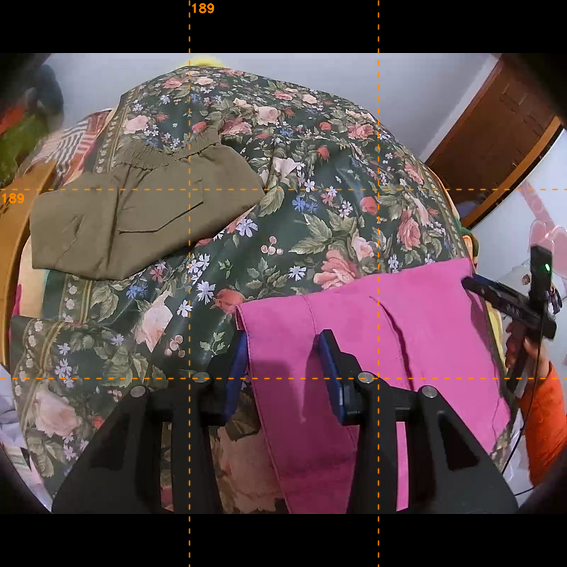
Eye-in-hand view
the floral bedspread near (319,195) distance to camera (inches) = 8.2
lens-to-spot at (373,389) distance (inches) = 2.6
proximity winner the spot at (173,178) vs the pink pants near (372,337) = pink pants near (372,337)
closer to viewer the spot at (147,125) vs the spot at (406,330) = spot at (406,330)
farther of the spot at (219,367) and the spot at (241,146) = spot at (241,146)
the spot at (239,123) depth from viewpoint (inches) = 12.4
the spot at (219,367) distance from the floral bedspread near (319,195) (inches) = 7.4
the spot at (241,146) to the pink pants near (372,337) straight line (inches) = 11.8
